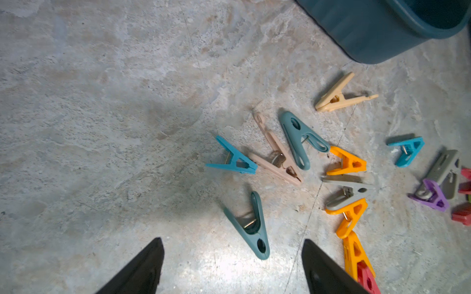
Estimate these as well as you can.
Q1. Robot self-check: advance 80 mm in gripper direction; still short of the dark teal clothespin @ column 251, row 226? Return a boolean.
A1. false

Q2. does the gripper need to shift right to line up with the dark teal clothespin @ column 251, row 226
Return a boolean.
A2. true

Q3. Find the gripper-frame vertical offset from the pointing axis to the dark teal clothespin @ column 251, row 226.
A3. down 44 mm

